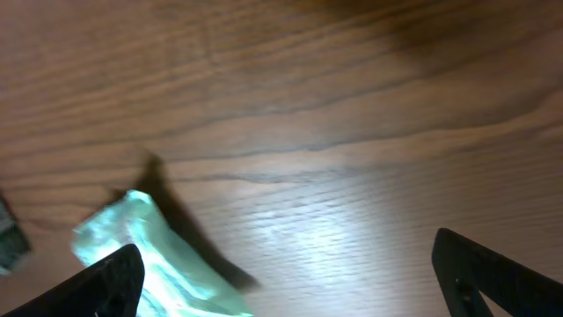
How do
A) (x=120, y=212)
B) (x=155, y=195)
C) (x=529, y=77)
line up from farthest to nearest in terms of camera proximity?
1. (x=155, y=195)
2. (x=120, y=212)
3. (x=529, y=77)

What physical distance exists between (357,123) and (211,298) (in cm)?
15.0

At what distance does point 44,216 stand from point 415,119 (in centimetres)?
27.5

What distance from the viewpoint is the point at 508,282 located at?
65mm

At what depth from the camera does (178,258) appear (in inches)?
7.26

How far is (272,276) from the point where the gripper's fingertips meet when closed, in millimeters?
129

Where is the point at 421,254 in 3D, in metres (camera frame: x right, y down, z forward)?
(0.096, 0.066, 0.192)

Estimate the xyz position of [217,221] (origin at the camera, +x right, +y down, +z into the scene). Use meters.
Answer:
(-0.043, 0.045, 0.201)

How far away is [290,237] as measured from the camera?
199 millimetres

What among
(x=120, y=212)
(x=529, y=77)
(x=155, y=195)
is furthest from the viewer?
(x=155, y=195)

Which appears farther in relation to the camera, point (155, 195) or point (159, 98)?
point (155, 195)

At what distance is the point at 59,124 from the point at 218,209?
0.398 feet

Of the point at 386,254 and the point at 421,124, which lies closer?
the point at 421,124

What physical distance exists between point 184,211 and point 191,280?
0.05 metres

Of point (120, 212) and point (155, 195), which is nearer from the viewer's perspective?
point (120, 212)

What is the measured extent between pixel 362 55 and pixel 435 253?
0.349 ft

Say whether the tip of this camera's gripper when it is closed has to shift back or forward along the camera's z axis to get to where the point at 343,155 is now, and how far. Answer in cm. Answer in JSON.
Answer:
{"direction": "forward", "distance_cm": 8.0}

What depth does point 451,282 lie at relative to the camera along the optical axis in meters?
0.09

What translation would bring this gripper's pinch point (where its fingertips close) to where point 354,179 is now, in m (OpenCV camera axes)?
(0.047, -0.021, 0.084)

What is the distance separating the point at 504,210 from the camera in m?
0.17

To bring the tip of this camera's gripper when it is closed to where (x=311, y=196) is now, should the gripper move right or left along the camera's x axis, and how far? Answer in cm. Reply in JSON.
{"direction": "right", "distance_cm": 2.2}

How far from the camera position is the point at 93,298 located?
0.07 meters

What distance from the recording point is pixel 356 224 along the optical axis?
0.19 m

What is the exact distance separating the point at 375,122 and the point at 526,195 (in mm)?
102

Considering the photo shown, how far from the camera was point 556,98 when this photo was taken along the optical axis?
0.15 m

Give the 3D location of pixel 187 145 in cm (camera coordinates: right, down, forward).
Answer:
(-5.9, -0.7, 18.5)

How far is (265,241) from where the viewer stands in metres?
0.20
